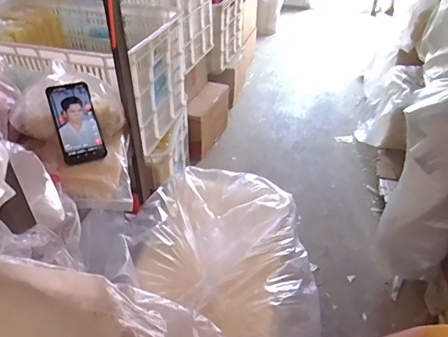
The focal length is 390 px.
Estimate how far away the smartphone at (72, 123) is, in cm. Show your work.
Opposite edges: (65, 84), (87, 162)
Actual span across the view ≈ 15.2 cm
Apparent span = √((87 − 65)² + (162 − 84)²) = 81 px
Depth = focal length × actual span / apparent span = 390 × 15.2 / 81 = 73.2 cm
